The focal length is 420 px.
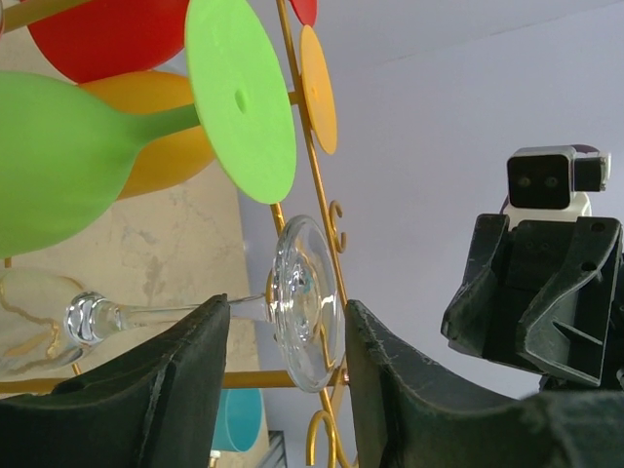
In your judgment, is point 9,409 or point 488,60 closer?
point 9,409

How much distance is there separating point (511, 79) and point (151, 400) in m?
0.85

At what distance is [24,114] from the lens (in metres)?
0.15

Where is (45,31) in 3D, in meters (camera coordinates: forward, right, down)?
(0.254, -0.164, -0.124)

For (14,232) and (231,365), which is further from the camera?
(231,365)

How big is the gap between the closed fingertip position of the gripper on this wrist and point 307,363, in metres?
0.02

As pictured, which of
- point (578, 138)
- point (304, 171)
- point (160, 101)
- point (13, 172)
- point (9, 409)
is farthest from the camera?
point (304, 171)

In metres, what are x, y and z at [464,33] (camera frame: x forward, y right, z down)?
(0.764, 0.279, -0.366)

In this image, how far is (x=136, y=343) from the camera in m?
0.54

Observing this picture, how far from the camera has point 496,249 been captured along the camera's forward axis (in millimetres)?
273

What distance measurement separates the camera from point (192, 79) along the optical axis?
0.12m

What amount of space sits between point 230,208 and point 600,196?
0.67 metres

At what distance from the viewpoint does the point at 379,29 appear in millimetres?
707

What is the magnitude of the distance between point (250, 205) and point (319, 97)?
2.182 feet

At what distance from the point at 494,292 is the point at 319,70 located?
0.597 feet

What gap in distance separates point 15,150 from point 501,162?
77.3 centimetres

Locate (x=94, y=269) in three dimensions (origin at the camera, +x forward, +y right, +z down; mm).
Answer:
(490, -257, 42)

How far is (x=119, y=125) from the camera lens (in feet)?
0.54

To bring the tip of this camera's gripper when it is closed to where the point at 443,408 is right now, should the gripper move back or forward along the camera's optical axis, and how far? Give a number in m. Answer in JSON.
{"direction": "back", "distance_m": 0.091}

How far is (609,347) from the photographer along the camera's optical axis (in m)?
0.32

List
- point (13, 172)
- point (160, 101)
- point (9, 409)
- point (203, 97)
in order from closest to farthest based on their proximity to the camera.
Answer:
point (9, 409)
point (203, 97)
point (13, 172)
point (160, 101)

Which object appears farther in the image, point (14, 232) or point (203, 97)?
point (14, 232)

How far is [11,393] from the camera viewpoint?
0.32 metres

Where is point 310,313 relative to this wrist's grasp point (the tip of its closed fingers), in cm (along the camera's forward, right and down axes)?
(1.9, 0.8, 0.6)

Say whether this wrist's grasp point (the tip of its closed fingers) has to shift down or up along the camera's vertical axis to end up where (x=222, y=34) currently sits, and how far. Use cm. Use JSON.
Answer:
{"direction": "up", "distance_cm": 9.1}

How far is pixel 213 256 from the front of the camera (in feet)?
2.45

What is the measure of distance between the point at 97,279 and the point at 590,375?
0.49 meters
